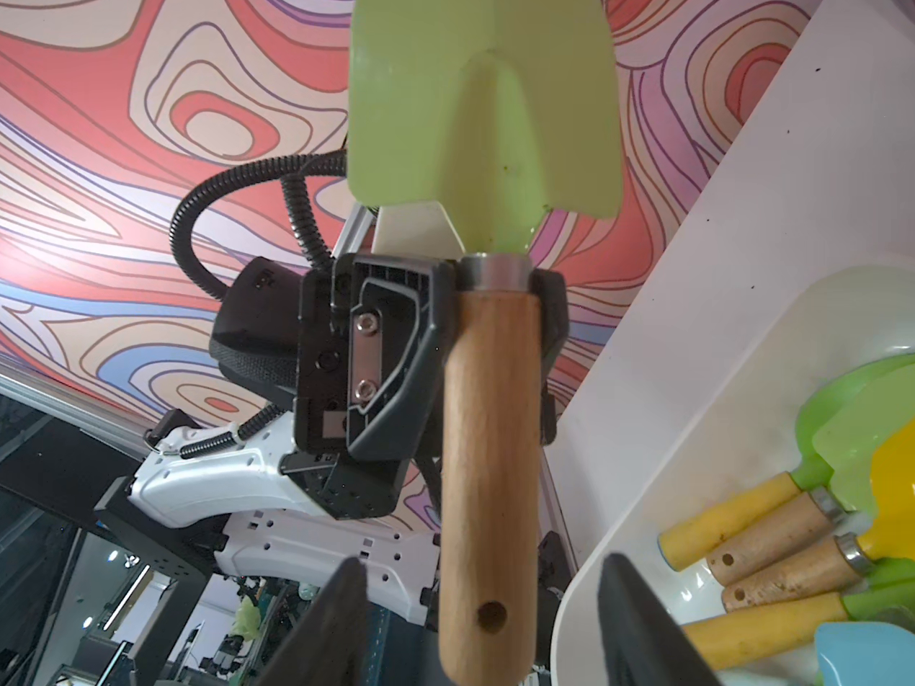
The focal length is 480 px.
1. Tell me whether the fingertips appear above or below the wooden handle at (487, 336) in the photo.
In the photo, the fingertips are below the wooden handle at (487, 336).
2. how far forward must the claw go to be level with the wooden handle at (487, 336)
3.5 cm in the pointing direction.
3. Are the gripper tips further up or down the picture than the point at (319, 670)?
In the picture, the gripper tips appear further up.
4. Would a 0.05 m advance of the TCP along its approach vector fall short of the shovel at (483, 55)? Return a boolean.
True
